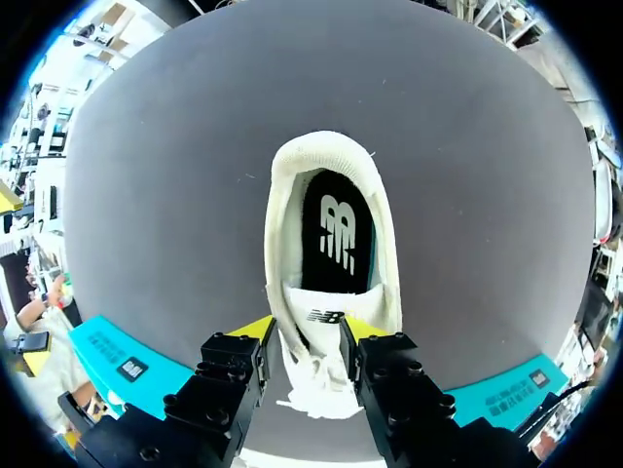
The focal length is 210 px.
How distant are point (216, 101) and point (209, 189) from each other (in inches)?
4.37

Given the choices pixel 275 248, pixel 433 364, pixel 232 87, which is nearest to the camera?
pixel 275 248

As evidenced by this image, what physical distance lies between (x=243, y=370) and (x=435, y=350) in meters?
0.25

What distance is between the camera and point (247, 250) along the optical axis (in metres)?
0.21

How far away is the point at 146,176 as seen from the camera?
21.5 centimetres

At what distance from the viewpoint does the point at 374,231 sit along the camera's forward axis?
139mm

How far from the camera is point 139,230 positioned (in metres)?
0.23

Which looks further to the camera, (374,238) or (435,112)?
(435,112)

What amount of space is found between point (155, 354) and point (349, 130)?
1.535 ft

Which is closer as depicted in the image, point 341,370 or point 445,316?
point 341,370

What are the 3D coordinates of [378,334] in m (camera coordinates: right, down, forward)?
(0.032, 0.045, 0.085)

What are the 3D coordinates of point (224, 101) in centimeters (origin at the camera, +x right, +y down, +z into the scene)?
(-10.1, -16.1, 18.8)

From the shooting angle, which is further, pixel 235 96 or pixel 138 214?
pixel 138 214

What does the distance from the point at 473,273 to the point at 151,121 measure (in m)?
0.48

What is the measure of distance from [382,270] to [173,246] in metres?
0.24

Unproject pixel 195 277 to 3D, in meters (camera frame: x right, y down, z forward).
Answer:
(-0.143, 0.048, 0.225)

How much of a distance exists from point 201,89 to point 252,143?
4.99 inches

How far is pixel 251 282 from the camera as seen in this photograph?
0.21 m

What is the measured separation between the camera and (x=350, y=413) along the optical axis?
15.0cm

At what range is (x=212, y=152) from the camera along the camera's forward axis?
0.20 metres

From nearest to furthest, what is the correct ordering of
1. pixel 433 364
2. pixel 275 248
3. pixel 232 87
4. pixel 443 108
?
pixel 275 248 → pixel 443 108 → pixel 232 87 → pixel 433 364

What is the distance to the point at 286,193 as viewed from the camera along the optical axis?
111 millimetres

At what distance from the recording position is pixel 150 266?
0.771 feet
